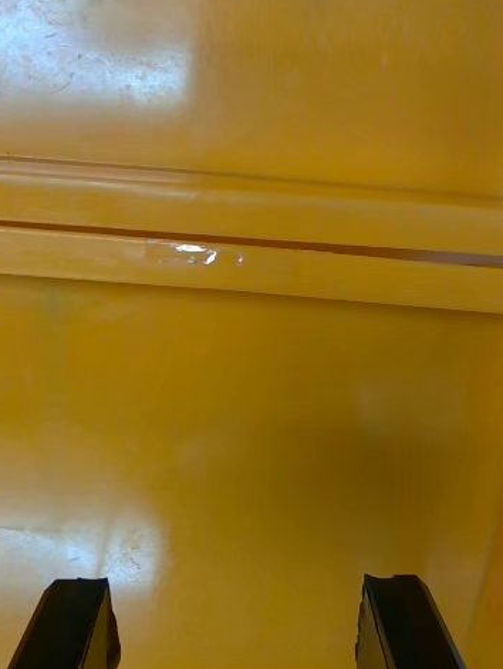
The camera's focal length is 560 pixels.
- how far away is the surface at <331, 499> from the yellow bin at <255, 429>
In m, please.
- 0.054 meters.
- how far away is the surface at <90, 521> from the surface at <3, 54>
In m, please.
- 0.210 meters.
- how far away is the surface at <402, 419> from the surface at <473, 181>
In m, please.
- 0.112 meters.
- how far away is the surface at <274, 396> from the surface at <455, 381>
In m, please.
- 0.085 meters.
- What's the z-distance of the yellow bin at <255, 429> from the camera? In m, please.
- 0.263 meters.
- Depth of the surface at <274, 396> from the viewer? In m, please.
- 0.259 meters.
